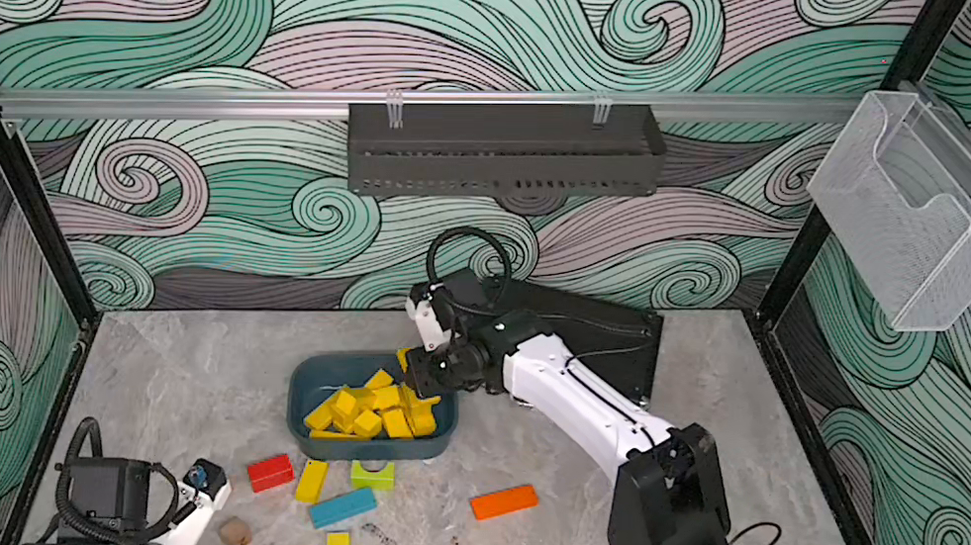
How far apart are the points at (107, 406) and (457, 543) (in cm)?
57.7
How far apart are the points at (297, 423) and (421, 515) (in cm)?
23.6
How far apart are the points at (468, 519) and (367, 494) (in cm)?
14.4
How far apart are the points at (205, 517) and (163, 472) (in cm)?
8.6
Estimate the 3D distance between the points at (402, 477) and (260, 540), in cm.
21.6
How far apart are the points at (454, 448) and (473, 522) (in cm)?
12.1
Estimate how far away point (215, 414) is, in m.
1.10
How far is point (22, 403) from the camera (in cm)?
108.5
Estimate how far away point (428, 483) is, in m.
1.02
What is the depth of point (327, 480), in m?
1.02
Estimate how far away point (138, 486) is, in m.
0.61
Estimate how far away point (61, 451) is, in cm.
106.8
